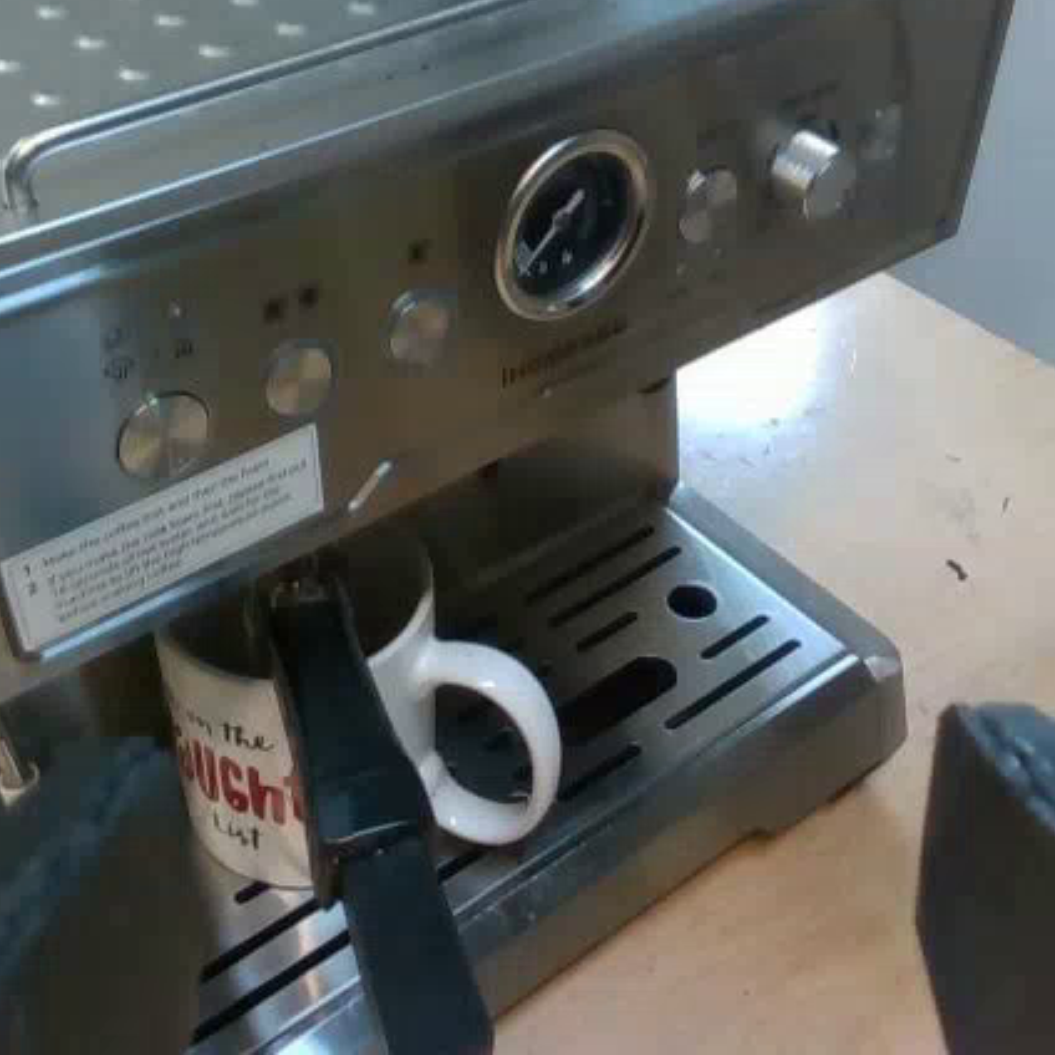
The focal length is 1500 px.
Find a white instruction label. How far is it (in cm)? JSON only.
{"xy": [135, 551], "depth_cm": 30.1}
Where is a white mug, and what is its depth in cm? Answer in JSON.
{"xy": [235, 757], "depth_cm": 42.7}
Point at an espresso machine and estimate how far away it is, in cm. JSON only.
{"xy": [185, 222], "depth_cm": 26.6}
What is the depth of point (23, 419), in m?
0.266
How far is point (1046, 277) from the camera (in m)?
1.641
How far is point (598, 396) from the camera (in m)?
0.373
